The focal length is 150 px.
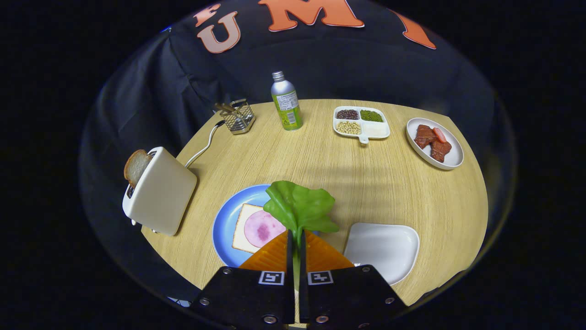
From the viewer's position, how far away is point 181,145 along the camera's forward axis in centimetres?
82.2

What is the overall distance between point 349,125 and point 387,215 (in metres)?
0.28

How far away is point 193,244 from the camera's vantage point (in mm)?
265

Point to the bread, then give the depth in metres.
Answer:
(239,231), 0.240 metres

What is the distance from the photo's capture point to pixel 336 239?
234 mm

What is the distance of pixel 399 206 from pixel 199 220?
0.46 meters

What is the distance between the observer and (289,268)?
7.7 centimetres

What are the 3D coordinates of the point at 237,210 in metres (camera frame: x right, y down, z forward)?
(-0.125, 0.094, 0.289)

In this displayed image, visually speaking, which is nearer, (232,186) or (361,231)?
(361,231)

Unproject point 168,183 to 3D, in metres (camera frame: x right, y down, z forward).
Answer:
(-0.318, 0.036, 0.268)

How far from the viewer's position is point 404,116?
1.263 feet

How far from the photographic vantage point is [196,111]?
0.79 meters

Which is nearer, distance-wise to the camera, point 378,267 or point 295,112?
point 378,267

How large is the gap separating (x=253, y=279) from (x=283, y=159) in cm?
33.7

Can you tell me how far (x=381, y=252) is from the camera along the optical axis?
19.2cm

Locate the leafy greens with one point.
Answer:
(299, 208)

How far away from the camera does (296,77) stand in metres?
0.55

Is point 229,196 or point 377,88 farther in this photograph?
point 377,88

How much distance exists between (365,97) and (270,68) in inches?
17.90
